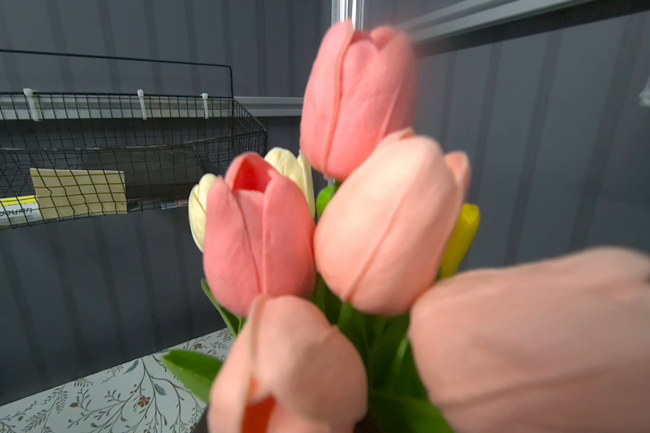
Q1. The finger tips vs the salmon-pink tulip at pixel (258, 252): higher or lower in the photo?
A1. lower

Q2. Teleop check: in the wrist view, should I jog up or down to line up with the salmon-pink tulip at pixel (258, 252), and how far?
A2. up 0.044 m

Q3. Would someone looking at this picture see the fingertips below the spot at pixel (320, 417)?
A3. no

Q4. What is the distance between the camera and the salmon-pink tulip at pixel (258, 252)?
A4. about 0.074 m

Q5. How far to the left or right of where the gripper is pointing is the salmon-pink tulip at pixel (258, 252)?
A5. left 0.010 m

